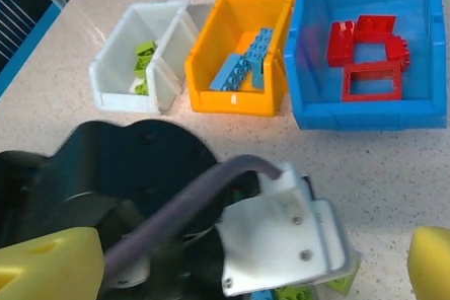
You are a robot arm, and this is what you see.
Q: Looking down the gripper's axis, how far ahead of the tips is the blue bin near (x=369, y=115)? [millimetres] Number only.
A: 288
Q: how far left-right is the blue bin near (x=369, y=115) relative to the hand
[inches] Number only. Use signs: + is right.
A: +4.7
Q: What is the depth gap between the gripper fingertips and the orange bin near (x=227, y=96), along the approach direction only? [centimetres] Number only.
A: 38.3
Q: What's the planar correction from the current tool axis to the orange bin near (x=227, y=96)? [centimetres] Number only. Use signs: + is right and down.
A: (-3.0, +14.5)
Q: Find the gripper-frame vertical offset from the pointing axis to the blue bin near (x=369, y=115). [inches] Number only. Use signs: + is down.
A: +4.7
